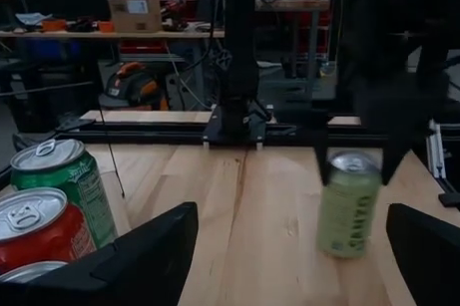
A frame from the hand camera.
**Question:** Would it be wrong to deny that the pale can at x=349, y=193 is to the right of the red can at x=28, y=229, from the camera's perspective?
[A] yes
[B] no
**Answer:** A

**Question:** If the pale can at x=349, y=193 and the red can at x=28, y=229 swapped places, which way would the red can at x=28, y=229 have to move across the image, right or left?
[A] right
[B] left
**Answer:** A

